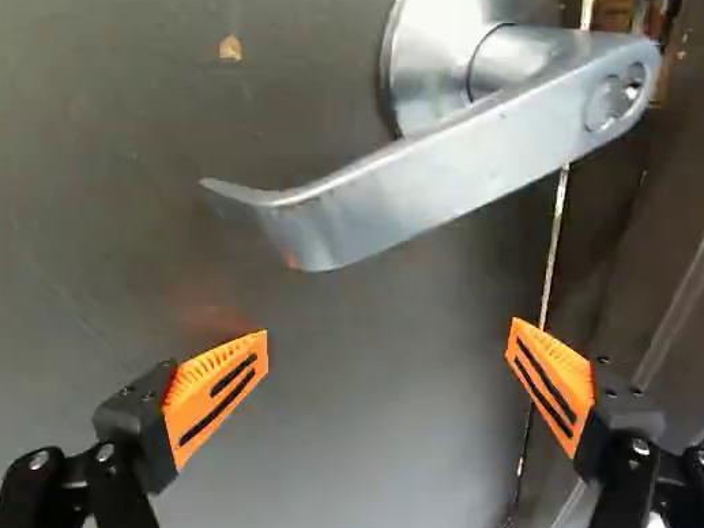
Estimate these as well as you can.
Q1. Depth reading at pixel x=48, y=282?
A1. 0.130 meters

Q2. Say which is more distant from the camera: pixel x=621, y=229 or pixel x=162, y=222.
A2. pixel x=621, y=229

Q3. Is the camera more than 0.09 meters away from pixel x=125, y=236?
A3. yes

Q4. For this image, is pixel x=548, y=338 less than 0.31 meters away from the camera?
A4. yes

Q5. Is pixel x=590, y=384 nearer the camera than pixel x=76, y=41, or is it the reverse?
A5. pixel x=76, y=41

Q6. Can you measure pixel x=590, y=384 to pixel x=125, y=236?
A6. 0.189 meters

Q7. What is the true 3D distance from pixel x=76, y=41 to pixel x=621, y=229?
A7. 0.242 meters

